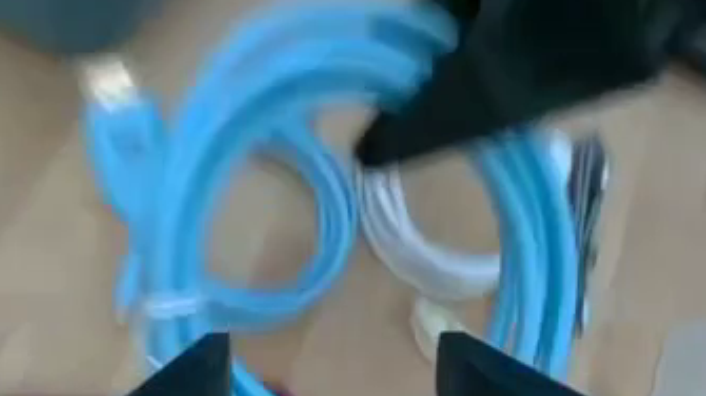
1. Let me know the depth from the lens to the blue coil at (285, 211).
44.4cm
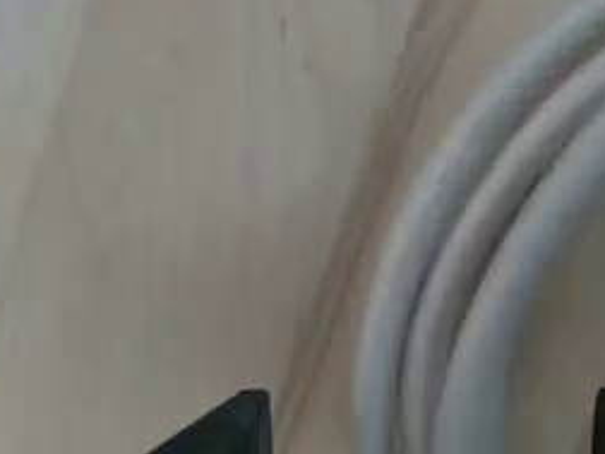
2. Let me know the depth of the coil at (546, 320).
11.6cm
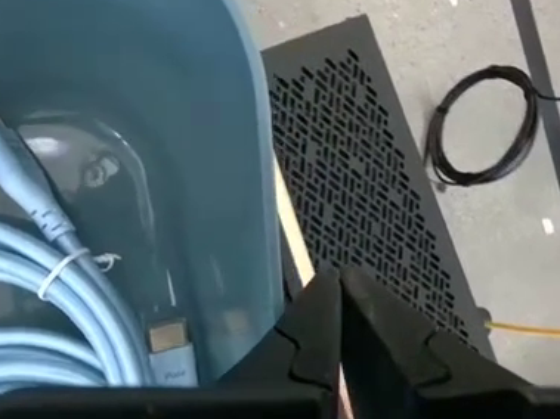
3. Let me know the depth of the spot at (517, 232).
117.7cm
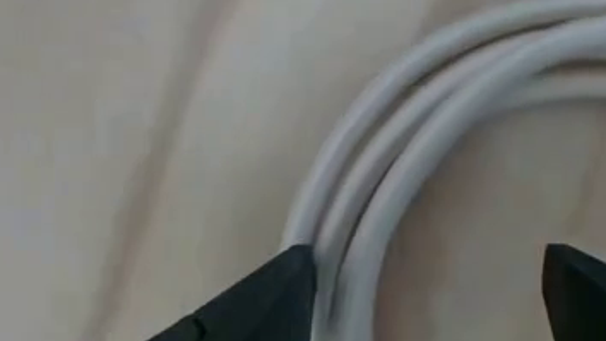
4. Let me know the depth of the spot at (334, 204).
11.9cm
